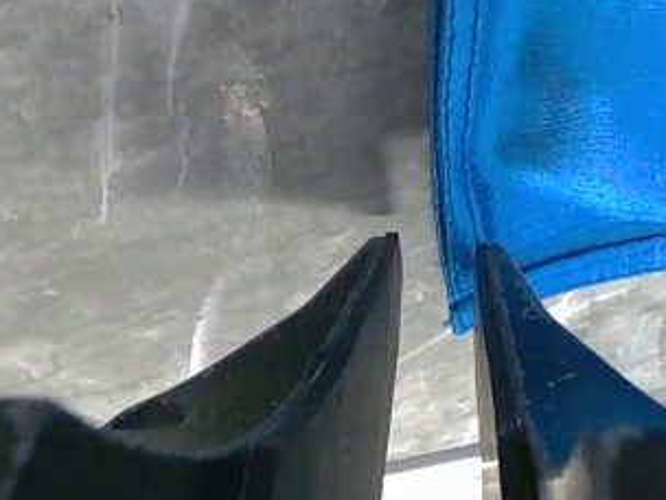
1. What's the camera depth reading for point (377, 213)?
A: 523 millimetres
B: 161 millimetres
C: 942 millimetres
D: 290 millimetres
B
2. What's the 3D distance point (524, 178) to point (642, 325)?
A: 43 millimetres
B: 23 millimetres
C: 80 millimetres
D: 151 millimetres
C
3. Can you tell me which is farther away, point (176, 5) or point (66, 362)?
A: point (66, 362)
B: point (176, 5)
A
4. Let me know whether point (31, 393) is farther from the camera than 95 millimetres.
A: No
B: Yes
B
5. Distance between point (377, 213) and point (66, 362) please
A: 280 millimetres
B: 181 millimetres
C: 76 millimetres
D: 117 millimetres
C
